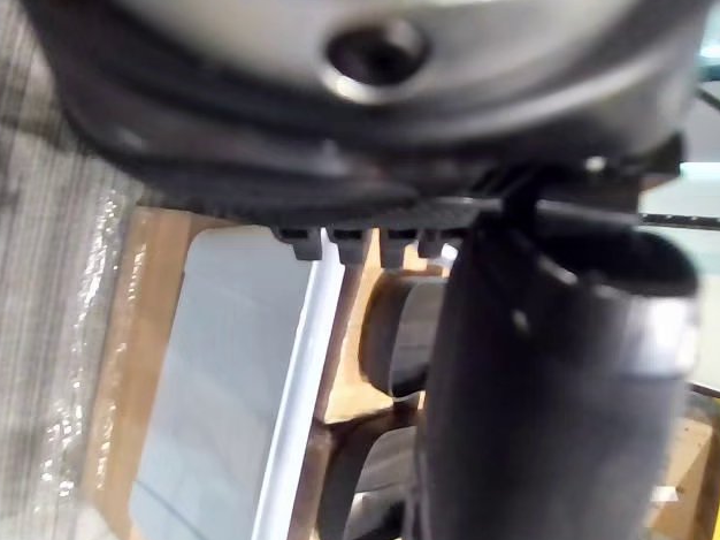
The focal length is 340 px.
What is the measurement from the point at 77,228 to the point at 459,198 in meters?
0.759

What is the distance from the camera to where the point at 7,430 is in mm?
574

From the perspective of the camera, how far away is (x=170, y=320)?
559 millimetres

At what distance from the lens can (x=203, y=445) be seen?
455 millimetres

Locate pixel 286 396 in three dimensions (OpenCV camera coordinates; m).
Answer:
(-0.074, 0.130, 0.348)

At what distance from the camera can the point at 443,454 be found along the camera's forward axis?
0.061 metres

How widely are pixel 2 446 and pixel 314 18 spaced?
2.808 ft

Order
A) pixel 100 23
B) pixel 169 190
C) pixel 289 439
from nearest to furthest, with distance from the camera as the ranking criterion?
1. pixel 100 23
2. pixel 169 190
3. pixel 289 439

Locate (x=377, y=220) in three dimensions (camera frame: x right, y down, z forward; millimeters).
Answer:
(4, -11, 76)

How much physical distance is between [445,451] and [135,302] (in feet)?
2.307

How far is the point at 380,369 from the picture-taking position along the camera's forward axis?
0.386 m

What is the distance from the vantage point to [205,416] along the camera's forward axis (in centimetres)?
45.8

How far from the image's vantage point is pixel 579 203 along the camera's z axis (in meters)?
0.051

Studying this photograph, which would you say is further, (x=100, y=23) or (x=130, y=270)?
(x=130, y=270)

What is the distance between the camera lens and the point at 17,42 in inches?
21.07

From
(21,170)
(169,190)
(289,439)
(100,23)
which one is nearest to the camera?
(100,23)

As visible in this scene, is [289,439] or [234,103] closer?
[234,103]

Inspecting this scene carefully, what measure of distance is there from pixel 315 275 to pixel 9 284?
549mm

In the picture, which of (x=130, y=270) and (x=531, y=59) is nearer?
(x=531, y=59)

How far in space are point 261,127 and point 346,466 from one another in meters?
0.387

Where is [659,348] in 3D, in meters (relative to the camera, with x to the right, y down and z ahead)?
(0.039, 0.010, 0.042)

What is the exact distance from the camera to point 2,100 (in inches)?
20.89

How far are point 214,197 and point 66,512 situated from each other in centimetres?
94.1
